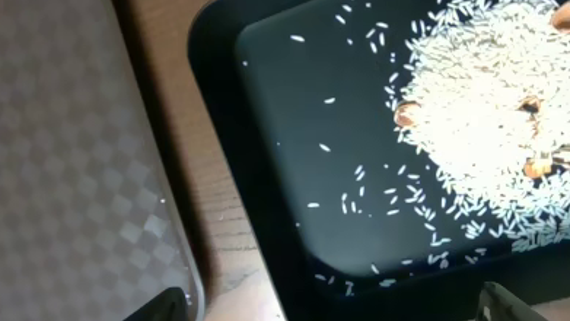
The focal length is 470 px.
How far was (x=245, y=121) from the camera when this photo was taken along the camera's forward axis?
0.863 ft

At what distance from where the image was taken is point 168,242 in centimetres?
30.0

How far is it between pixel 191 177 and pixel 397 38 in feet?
0.472

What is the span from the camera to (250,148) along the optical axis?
260 millimetres

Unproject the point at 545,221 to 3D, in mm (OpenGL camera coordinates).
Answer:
(140, -33, -243)

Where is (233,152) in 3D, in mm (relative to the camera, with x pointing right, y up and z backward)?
(-25, 4, -243)

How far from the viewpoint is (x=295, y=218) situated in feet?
0.904

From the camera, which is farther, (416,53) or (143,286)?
(143,286)

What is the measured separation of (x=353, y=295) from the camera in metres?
0.277

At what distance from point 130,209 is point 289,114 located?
118 mm

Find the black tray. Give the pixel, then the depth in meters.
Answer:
(298, 113), 0.264 meters

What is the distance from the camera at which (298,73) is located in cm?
25.9

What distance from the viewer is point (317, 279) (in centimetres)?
27.9

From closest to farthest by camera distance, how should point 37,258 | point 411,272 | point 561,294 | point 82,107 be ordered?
point 561,294 → point 411,272 → point 82,107 → point 37,258

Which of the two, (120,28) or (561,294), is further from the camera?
(120,28)

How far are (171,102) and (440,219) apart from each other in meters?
0.169

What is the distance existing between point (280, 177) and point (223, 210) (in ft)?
0.143

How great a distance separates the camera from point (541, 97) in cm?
23.0
